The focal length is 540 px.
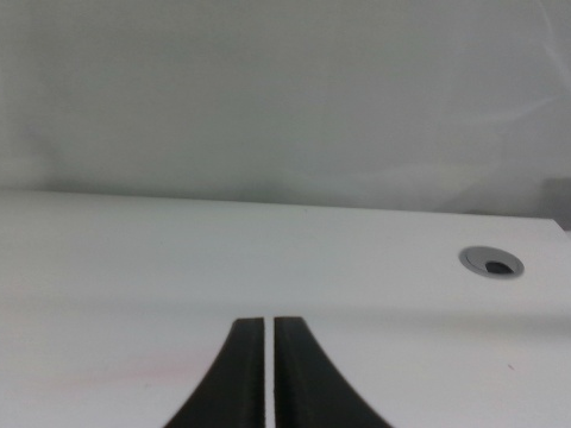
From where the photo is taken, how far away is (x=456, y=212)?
64.8 centimetres

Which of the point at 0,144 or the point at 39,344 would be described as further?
the point at 0,144

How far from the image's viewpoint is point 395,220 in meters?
0.587

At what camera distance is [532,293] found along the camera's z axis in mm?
479

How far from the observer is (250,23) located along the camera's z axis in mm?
527

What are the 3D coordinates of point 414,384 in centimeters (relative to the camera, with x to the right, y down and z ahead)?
(8.5, 11.3, 36.6)

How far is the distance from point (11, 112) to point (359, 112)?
0.371 meters

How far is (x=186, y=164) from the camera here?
59.4 cm

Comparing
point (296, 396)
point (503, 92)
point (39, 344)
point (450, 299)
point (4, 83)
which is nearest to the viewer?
point (296, 396)

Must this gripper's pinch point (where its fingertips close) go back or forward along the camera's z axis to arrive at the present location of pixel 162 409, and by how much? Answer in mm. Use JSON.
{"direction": "forward", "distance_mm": 207}

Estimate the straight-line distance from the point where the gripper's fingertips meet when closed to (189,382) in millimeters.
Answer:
250

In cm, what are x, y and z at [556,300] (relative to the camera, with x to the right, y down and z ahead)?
(22.6, 7.2, 47.2)

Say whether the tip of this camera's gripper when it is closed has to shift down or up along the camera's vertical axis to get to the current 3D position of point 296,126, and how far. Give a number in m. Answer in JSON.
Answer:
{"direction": "up", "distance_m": 0.127}

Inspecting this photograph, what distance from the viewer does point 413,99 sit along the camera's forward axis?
1.894ft

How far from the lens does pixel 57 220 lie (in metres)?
0.531

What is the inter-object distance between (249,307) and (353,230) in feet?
0.578

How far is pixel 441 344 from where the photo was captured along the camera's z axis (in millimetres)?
406

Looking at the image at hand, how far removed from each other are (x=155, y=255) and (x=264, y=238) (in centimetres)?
10.9

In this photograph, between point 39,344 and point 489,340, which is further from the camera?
point 489,340

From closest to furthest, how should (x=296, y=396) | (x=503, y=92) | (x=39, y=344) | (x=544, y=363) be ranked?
(x=296, y=396)
(x=39, y=344)
(x=544, y=363)
(x=503, y=92)

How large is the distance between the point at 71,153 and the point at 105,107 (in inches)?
2.72

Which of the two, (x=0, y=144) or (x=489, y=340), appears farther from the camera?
(x=0, y=144)

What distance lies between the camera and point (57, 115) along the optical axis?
0.560 meters

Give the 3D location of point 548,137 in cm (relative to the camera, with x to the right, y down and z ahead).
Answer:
(28.7, -8.4, 61.6)

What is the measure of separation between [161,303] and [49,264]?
0.118 meters

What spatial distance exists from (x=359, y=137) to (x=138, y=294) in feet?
0.973

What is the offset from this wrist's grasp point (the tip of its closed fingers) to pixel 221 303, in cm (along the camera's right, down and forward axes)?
(-4.9, 3.9, 30.9)
